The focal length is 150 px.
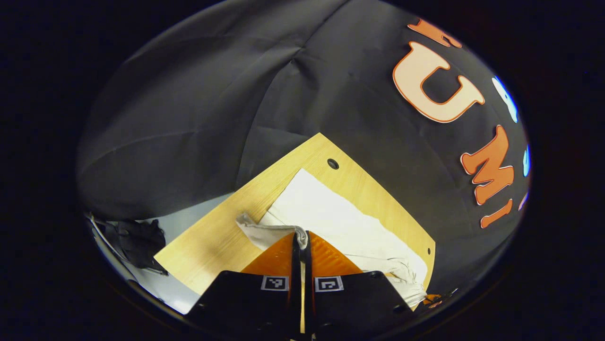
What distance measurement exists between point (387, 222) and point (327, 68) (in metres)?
0.774

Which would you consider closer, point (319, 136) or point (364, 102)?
point (364, 102)

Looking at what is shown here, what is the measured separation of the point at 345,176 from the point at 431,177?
1.512ft

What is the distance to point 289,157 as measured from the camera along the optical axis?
20.14 inches

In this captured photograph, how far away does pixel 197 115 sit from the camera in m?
0.373

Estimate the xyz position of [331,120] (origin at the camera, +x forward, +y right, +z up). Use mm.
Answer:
(663, 136, 282)

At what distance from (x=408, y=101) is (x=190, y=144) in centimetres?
86.2

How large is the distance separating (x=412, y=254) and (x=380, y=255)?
0.331m

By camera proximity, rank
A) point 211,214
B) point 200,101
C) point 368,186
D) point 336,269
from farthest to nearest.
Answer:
1. point 368,186
2. point 200,101
3. point 211,214
4. point 336,269

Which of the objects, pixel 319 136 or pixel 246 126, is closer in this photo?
pixel 246 126

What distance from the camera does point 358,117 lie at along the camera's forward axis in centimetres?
59.1

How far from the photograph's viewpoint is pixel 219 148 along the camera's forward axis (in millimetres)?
578

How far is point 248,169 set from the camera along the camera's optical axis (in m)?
0.761

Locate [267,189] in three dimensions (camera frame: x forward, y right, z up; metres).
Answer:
(0.390, -0.092, -0.048)

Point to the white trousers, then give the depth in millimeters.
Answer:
(340, 222), 437 millimeters

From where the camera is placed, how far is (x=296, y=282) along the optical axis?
0.209 ft

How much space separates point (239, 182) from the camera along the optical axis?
80.9 cm

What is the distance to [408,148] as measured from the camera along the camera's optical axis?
0.549m
